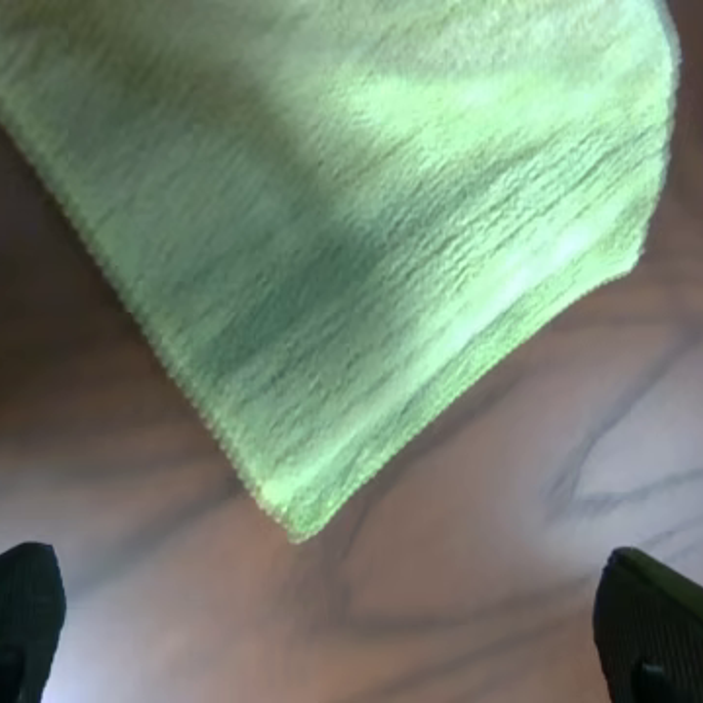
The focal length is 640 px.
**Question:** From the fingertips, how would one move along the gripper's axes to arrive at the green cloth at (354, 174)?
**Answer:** 9 millimetres right; 42 millimetres up; 95 millimetres forward

